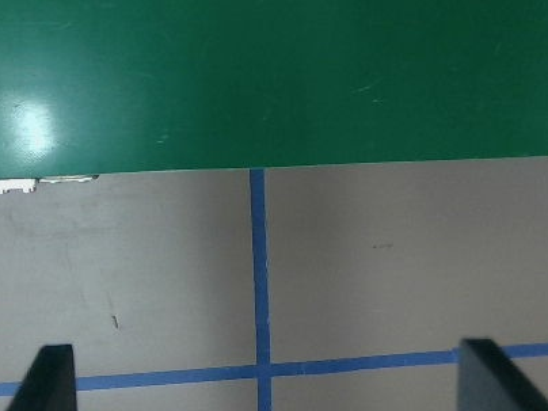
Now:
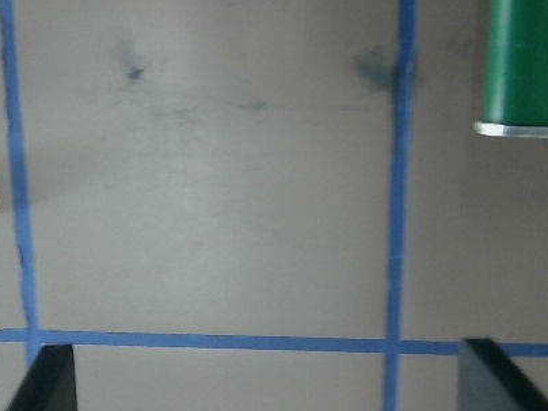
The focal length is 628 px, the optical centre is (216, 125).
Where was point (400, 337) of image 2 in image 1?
out of view
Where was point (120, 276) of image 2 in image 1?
out of view
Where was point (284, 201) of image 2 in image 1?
out of view
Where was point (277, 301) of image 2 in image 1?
out of view
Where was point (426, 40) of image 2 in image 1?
out of view
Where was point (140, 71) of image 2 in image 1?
out of view
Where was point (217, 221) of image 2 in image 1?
out of view
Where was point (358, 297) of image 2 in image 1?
out of view
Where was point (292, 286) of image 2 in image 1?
out of view
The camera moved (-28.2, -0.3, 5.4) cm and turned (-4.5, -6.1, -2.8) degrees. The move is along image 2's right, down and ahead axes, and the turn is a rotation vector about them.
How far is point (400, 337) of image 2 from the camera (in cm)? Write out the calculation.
In image 1: out of view, so can't triangulate
Depth ≈ 41.2 cm
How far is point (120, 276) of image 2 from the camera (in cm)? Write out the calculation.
In image 1: out of view, so can't triangulate
Depth ≈ 41.5 cm
